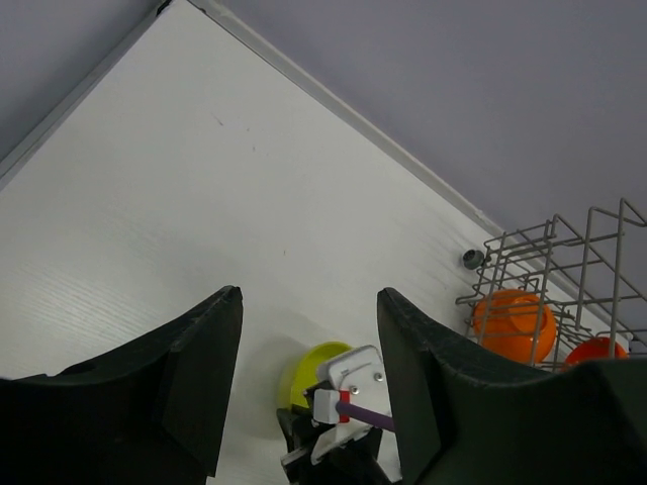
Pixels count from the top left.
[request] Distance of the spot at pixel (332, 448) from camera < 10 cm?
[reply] no
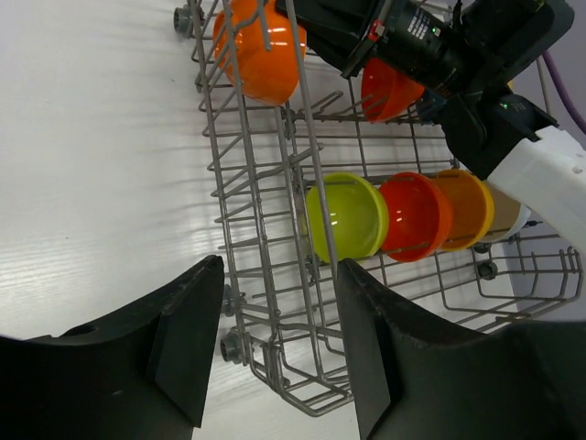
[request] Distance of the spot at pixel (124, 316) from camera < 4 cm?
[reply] no
